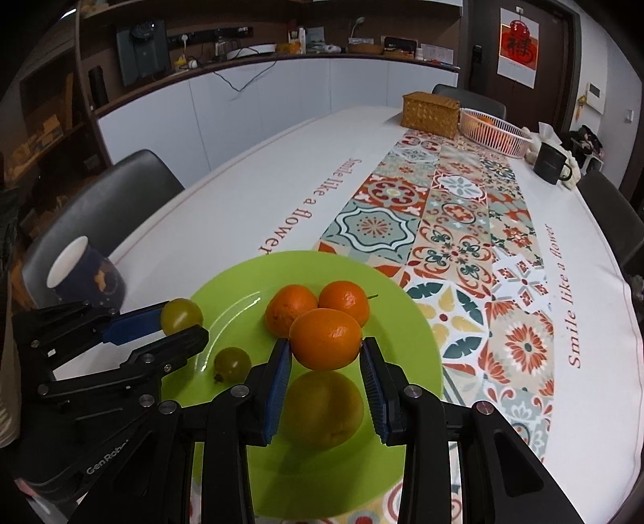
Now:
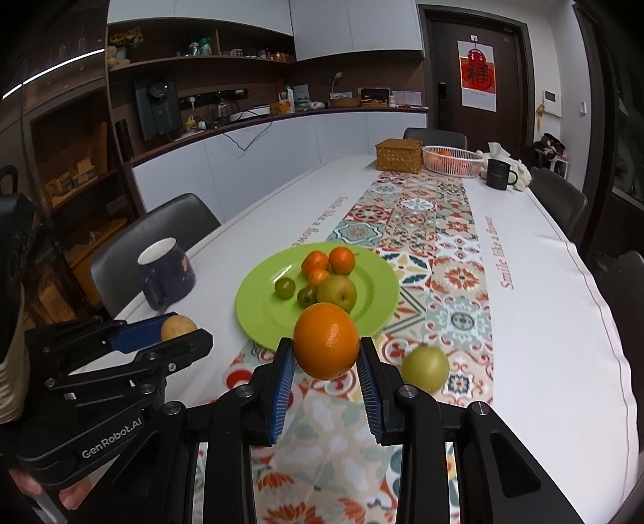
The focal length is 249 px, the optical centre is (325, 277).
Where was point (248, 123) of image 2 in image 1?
[247, 61]
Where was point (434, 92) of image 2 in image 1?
[468, 54]
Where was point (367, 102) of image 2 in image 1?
[390, 51]
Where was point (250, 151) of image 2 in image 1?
[247, 92]
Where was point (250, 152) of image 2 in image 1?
[247, 94]
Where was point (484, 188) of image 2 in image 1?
[533, 176]
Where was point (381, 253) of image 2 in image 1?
[413, 280]
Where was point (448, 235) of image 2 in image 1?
[508, 252]
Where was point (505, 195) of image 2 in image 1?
[556, 192]
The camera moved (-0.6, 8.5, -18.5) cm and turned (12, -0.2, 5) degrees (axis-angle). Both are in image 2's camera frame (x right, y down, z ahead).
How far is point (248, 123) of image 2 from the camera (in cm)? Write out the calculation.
In image 1: (247, 61)
Lens distortion: too large to triangulate
Depth: about 115.0 cm
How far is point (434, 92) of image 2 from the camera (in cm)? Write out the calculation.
In image 1: (468, 54)
Lens distortion: too large to triangulate
Depth: about 153.3 cm
